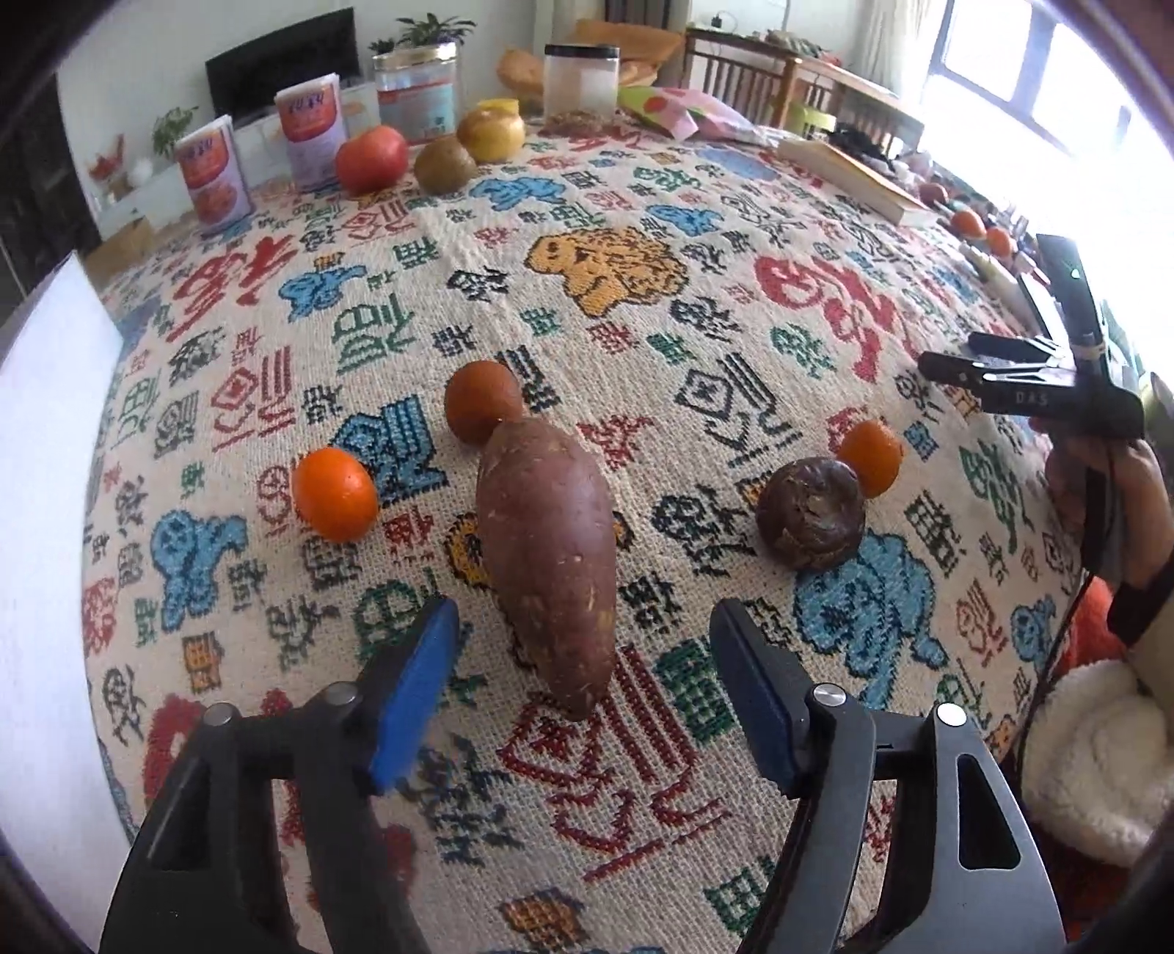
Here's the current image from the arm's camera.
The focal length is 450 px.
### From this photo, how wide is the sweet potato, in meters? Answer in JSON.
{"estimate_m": 0.034}

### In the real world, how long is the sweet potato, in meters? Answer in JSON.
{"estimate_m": 0.081}

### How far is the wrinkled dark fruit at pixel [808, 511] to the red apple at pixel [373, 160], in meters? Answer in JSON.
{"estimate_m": 0.402}

